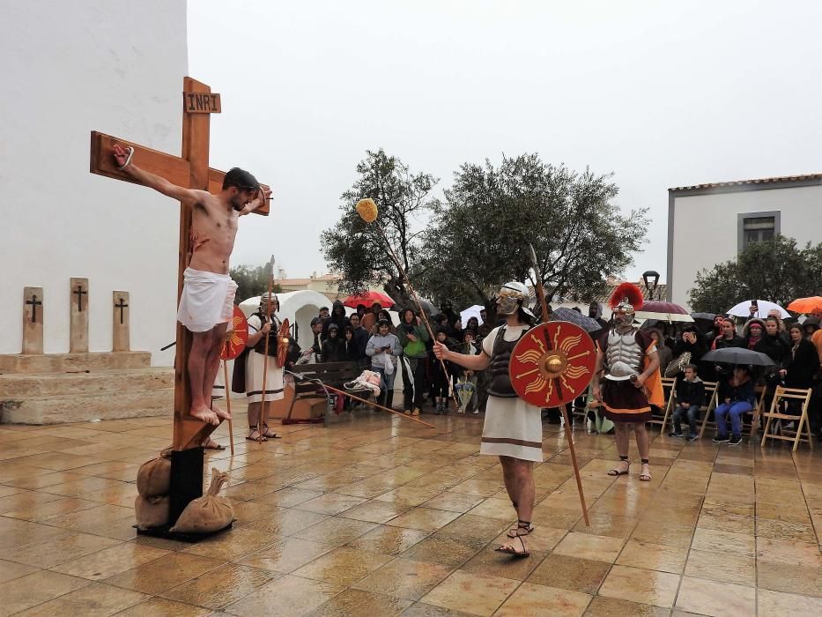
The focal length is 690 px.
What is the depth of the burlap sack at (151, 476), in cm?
452.3
